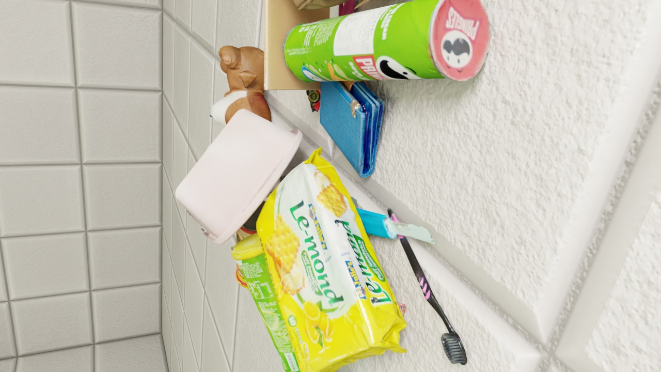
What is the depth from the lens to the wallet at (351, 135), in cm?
59.3
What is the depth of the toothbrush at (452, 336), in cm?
49.4
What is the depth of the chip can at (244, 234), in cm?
88.1
